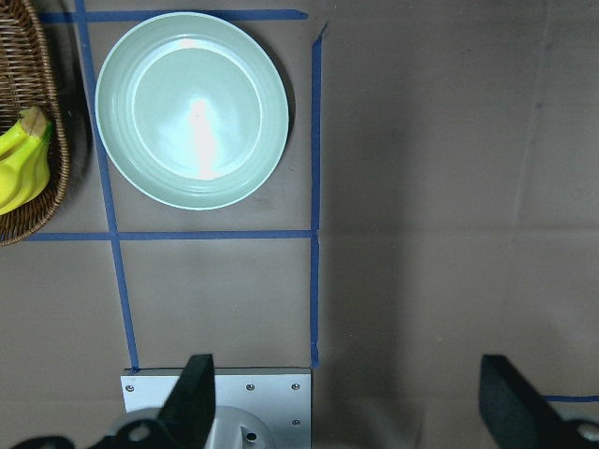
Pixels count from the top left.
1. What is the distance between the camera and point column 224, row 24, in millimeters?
426 millimeters
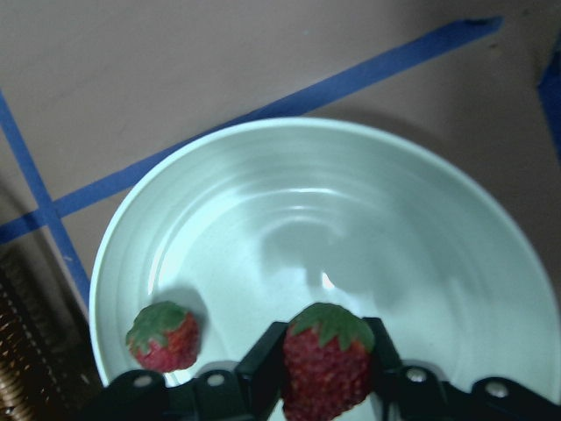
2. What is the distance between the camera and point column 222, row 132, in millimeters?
160 millimeters
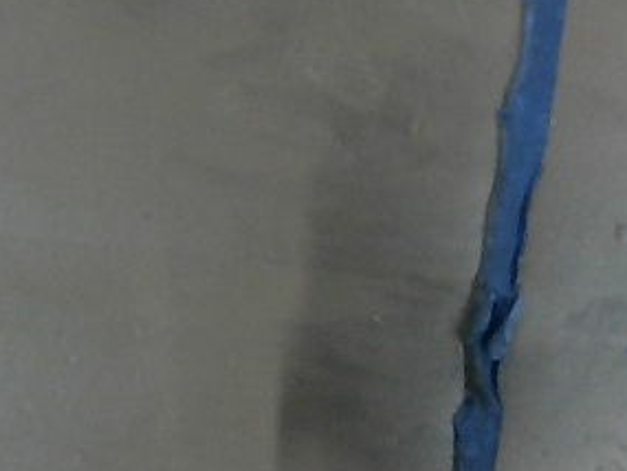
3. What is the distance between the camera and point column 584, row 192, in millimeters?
195 millimeters
